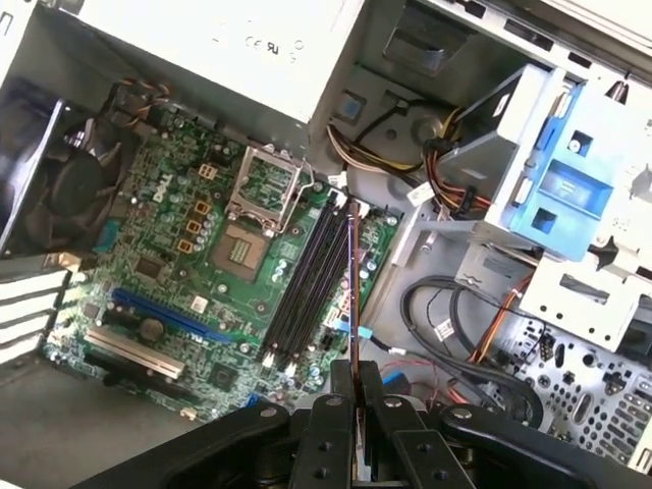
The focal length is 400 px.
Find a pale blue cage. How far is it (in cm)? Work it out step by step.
Position in the image: (571, 173)
Edges: (542, 244), (603, 94)
Apparent size = √((603 - 542)² + (244 - 94)²) = 162 px
True size ≈ 8.2 cm
Depth = focal length × true size / apparent size = 400 × 8.2 / 162 = 20.2 cm
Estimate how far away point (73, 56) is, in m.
0.23
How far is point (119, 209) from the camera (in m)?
0.35
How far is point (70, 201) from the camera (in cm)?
25.3
